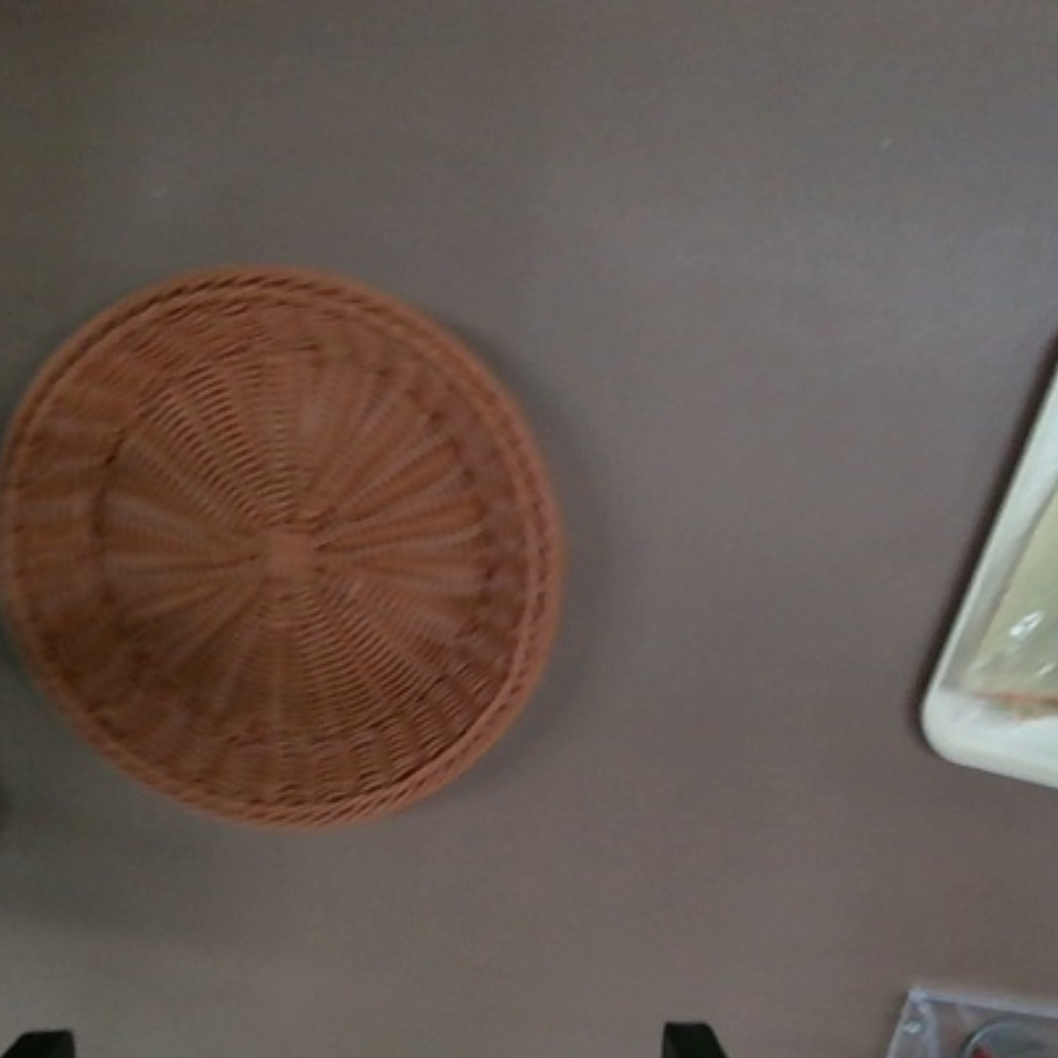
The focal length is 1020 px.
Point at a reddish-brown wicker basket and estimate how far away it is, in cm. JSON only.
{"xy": [277, 525], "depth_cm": 55.3}
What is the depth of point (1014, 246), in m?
0.527
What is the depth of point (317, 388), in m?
0.531
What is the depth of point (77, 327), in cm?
54.1
